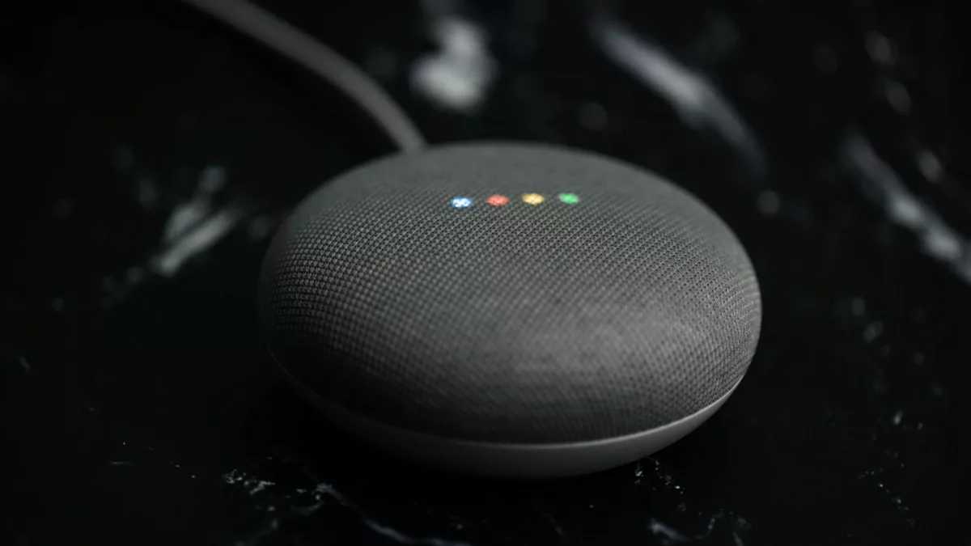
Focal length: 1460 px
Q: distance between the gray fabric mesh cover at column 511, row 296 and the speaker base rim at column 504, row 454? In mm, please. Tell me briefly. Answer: Roughly 30 millimeters.
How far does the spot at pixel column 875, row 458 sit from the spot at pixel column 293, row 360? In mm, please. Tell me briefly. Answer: Roughly 128 millimeters.
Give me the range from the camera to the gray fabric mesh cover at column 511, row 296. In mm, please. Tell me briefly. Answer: Close to 280 millimeters.
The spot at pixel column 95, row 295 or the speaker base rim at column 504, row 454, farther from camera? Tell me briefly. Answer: Farther: the spot at pixel column 95, row 295
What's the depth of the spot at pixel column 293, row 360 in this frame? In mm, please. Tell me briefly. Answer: I'd say 290 millimeters.
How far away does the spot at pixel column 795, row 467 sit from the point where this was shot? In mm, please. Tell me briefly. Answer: The spot at pixel column 795, row 467 sits about 313 millimeters away.
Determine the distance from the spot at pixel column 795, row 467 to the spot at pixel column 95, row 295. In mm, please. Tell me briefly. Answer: I get 171 millimeters.
